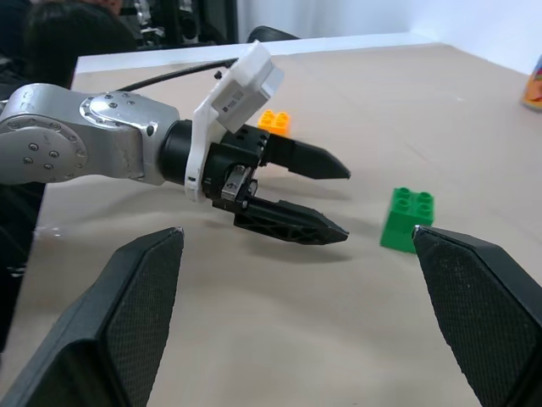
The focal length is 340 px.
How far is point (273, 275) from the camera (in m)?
0.22
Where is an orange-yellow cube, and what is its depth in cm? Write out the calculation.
Location: (273, 123)
Opposite edges: (258, 121), (290, 124)
Apparent size = √((290 − 258)² + (124 − 121)²) = 32 px
Actual size ≈ 3.5 cm
Depth = focal length × actual size ÷ apparent size = 340 × 3.5 ÷ 32 = 37.2 cm
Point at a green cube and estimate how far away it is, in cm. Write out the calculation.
Location: (406, 220)
Opposite edges: (401, 251), (417, 192)
Apparent size = √((417 − 401)² + (251 − 192)²) = 61 px
Actual size ≈ 4.6 cm
Depth = focal length × actual size ÷ apparent size = 340 × 4.6 ÷ 61 = 25.6 cm
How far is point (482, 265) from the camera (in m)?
0.07
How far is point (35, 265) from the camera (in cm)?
24.3
